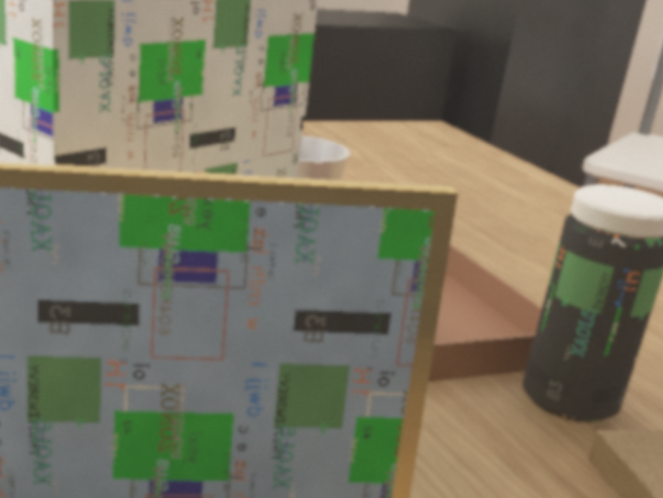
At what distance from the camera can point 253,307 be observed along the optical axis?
0.378 meters

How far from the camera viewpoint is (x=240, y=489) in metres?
0.400

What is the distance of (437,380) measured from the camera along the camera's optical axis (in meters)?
0.652

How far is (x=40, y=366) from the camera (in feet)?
1.201

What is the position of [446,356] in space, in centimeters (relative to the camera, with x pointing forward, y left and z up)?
(64.6, -8.3, -7.9)

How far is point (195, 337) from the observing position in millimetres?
376

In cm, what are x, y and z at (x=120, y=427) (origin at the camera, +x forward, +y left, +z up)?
(38.1, 9.4, -8.0)

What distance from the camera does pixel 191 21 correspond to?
42.1 centimetres

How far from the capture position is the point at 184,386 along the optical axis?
38.1 cm

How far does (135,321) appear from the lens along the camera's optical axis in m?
0.369

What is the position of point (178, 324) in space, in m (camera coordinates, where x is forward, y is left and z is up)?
(0.373, 0.066, -0.033)

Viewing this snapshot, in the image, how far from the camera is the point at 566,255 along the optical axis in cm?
59.7
